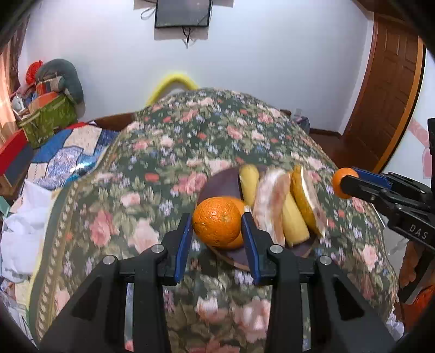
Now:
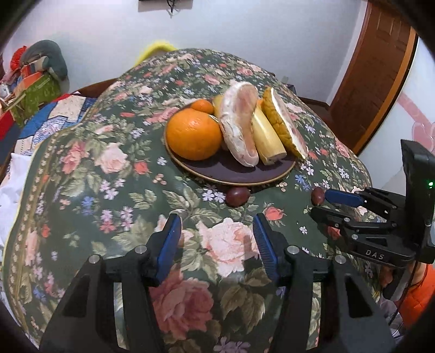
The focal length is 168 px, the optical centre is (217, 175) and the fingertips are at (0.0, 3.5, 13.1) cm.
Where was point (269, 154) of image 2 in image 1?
[295, 241]
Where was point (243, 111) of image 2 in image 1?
[276, 204]
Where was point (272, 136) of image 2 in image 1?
[299, 223]
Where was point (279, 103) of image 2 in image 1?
[307, 185]
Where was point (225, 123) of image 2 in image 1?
[260, 221]
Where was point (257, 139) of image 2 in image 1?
[286, 226]
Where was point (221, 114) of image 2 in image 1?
[256, 210]
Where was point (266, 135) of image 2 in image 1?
[294, 223]
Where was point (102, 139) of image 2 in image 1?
[130, 214]
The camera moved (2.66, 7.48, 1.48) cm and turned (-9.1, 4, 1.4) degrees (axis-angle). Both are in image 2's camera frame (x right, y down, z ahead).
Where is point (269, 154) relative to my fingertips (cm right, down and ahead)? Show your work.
Match in image 1: (295, 241)
Lens distortion: too large to triangulate
Estimated depth: about 18.7 cm
Right of the camera: about 6.0 cm
Down from the camera: about -2.3 cm
Offset = (right, down, depth) - fingertips = (6.0, -2.3, 18.7) - (0.0, 3.5, 13.1) = (6.0, -5.8, 5.6) cm
Would the fingertips close on that exact spot? no
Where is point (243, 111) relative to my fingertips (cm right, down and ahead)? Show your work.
Match in image 1: (276, 204)
Lens distortion: too large to triangulate
Estimated depth: about 17.8 cm
Right of the camera: about 2.9 cm
Down from the camera: about -7.2 cm
Offset = (right, down, depth) - fingertips = (2.9, -7.2, 17.8) - (0.0, 3.5, 13.1) = (2.9, -10.7, 4.7) cm
Would the fingertips close on that exact spot? no
